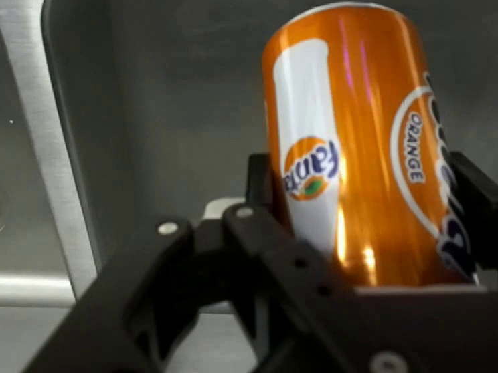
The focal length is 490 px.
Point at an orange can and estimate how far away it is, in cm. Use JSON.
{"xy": [361, 170], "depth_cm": 13.3}
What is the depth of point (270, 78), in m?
0.163
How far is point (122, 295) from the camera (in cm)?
9.5
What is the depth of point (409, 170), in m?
0.133
